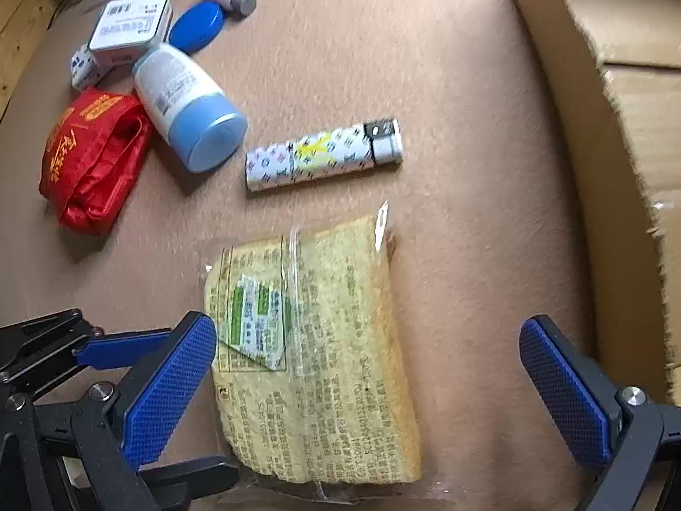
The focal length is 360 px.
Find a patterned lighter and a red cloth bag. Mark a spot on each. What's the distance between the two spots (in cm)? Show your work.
Patterned lighter: at (324, 155), depth ≈ 17.4 cm
Red cloth bag: at (92, 163), depth ≈ 18.4 cm
Difference across the image ≈ 15.7 cm
Depth difference = 18.4 - 17.4 = 1.0 cm
Total distance = sqrt(difference across the image^2 + depth difference^2) = sqrt(15.7^2 + 1.0^2) = 15.7 cm
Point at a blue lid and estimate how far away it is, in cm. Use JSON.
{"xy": [196, 25], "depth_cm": 23.4}
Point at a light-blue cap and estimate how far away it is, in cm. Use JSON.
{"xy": [194, 109], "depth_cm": 18.0}
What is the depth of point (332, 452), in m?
0.12
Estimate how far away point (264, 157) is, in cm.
18.1
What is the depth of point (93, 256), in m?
0.21
